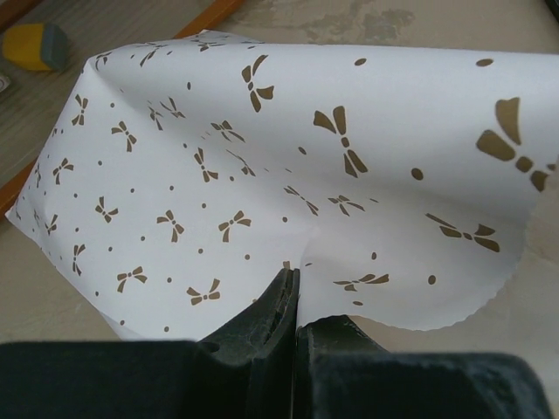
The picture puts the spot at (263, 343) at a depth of 0.08 meters.
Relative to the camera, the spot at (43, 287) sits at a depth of 0.39 meters.
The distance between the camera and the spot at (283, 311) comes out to 0.10 meters.
